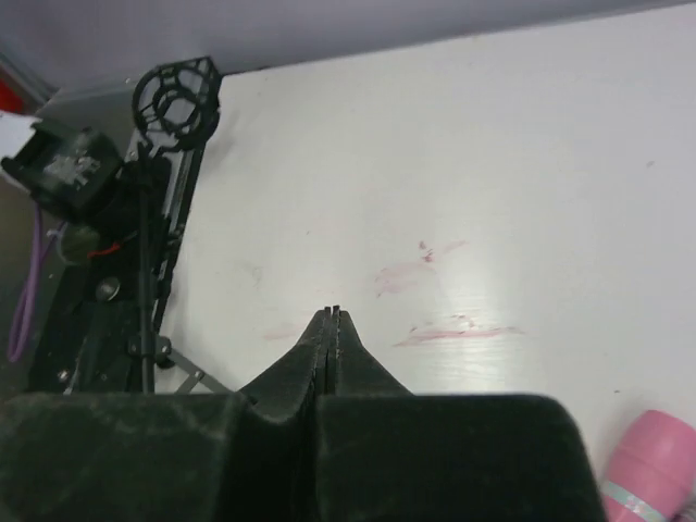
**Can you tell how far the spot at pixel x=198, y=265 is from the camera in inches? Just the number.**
18.8

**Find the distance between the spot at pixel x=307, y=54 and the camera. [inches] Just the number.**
25.1

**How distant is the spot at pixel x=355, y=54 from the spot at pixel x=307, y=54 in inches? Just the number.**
3.7

